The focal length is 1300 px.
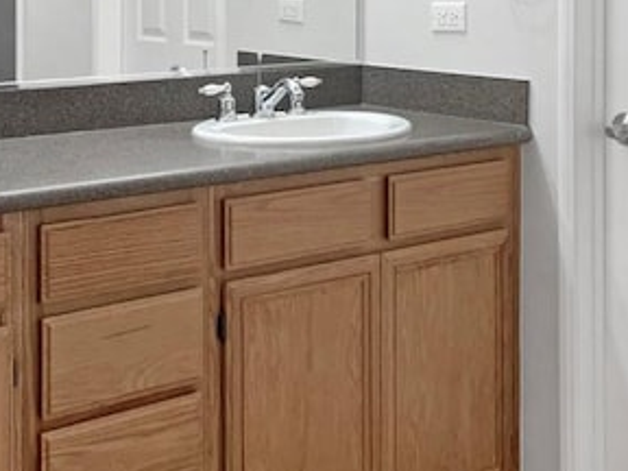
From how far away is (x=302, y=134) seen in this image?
2838mm

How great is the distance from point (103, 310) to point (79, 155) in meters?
0.38

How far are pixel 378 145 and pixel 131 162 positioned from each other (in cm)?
51

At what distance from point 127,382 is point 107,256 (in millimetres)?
226

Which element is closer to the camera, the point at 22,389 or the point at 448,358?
the point at 22,389

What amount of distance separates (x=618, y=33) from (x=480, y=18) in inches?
12.1

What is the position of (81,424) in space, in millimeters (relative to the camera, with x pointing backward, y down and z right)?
(-2160, 314, -387)

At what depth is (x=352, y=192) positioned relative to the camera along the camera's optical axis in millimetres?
2519

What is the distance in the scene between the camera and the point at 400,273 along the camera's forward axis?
262 cm

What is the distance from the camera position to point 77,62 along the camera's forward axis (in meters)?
2.72

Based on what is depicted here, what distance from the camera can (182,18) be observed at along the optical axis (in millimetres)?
2907

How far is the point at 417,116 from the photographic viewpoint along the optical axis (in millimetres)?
2996

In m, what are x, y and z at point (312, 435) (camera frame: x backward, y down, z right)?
(-2.52, 0.38, 0.00)

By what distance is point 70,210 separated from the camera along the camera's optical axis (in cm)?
209

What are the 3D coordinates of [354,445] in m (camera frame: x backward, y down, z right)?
(-2.59, 0.42, 0.08)

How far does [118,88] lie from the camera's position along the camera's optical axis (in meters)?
2.78

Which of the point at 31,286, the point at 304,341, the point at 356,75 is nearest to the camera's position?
the point at 31,286

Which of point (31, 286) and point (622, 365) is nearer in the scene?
point (31, 286)

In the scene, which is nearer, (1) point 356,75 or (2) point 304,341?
(2) point 304,341

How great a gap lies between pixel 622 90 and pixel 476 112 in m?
0.33

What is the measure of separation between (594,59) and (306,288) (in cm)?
79

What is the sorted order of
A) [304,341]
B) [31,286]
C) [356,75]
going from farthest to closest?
[356,75] > [304,341] > [31,286]

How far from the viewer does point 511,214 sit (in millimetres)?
2824
